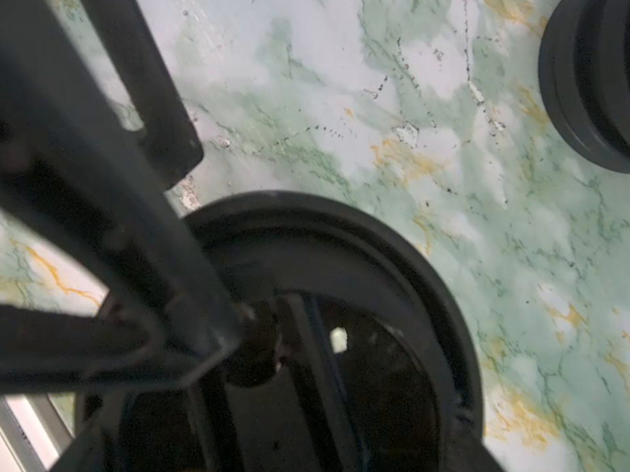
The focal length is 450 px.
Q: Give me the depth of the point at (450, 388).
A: Somewhere near 9.1cm.
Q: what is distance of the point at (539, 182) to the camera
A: It's about 21.5cm away.
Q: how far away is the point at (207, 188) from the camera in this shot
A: Its depth is about 20.1cm.
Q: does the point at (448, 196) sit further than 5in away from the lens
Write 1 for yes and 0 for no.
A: 1
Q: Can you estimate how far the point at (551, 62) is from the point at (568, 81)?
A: Around 1.3cm, point to point.
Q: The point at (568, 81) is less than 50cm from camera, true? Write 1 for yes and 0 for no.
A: 1
